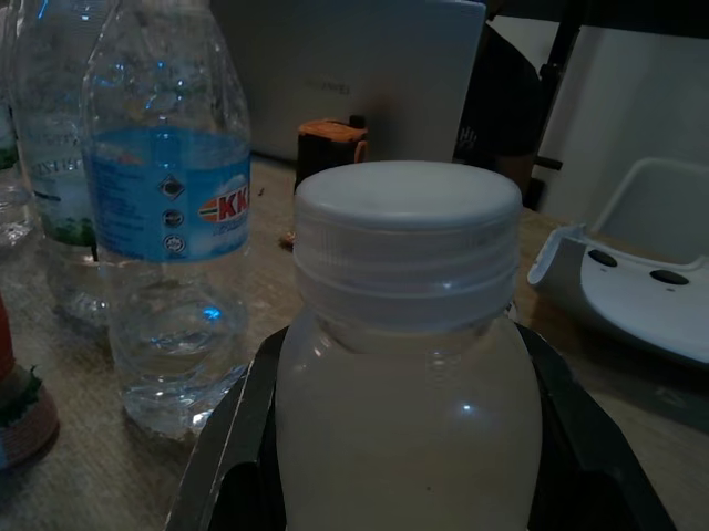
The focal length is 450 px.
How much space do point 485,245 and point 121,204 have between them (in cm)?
15.2

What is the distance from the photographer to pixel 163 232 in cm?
17.2

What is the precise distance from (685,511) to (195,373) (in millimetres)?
258

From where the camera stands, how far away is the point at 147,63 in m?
0.160

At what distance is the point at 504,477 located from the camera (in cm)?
6.7

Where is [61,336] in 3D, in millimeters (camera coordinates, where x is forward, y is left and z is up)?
(267, 178, -47)

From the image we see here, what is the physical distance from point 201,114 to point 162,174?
2.8 cm

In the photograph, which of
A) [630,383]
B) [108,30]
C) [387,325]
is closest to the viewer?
[387,325]

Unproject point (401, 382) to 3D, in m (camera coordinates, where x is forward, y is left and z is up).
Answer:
(0.065, -0.007, -0.018)

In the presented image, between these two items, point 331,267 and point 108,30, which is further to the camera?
point 108,30

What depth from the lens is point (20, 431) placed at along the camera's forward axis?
190 millimetres

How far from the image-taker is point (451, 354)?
66 mm

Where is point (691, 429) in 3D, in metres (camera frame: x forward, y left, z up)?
(0.274, -0.212, -0.106)

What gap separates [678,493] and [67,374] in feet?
1.110

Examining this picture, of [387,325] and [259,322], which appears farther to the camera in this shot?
[259,322]

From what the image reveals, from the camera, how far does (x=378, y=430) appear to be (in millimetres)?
65

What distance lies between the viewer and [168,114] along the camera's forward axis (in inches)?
6.42

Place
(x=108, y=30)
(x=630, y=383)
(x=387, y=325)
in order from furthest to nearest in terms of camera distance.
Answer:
(x=630, y=383) > (x=108, y=30) > (x=387, y=325)

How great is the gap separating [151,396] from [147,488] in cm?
4.0

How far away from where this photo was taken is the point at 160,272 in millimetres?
181

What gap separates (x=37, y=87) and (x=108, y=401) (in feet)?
0.528

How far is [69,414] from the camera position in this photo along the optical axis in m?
0.221

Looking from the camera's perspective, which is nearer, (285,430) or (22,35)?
(285,430)
